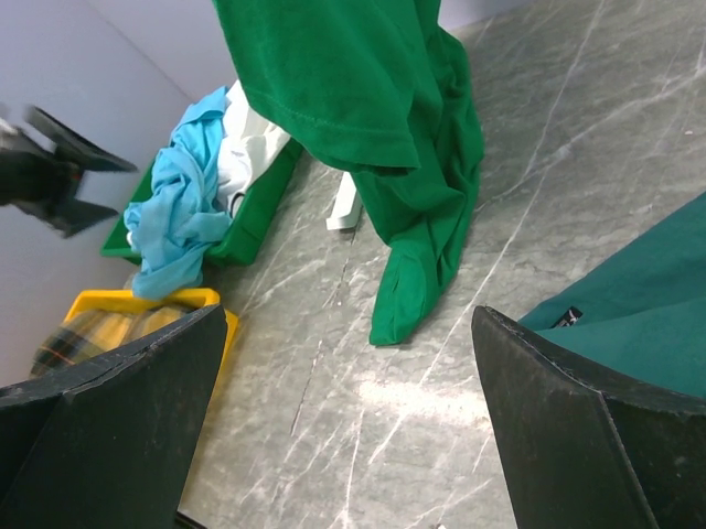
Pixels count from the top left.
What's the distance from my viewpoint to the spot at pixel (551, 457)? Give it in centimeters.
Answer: 8.8 cm
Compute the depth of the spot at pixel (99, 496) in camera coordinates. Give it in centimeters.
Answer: 8.0 cm
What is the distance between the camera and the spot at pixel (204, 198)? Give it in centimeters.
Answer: 60.8 cm
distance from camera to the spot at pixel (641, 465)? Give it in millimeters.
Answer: 59 mm
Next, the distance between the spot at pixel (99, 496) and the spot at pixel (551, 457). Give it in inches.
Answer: 3.5 in
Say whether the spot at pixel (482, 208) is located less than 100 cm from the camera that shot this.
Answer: yes
